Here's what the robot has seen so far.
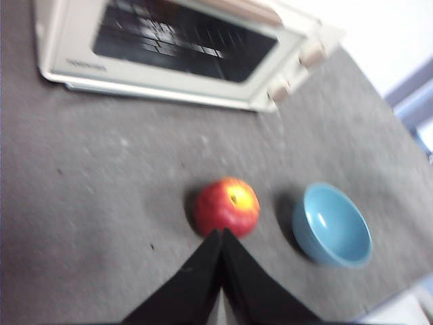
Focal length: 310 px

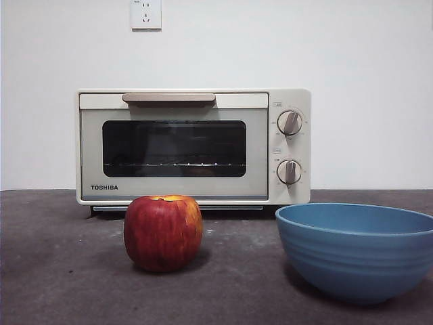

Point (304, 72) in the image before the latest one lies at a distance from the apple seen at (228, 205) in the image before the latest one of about 26.8 centimeters.
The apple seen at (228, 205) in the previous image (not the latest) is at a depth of 33.3 centimeters.
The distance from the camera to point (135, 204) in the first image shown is 34.4 centimeters.
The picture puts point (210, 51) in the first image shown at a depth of 39.5 centimeters.
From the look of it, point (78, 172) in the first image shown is 32.9 centimeters from the camera.
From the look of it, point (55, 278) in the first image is 26.5 centimeters from the camera.
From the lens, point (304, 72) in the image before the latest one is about 48.1 centimeters away.
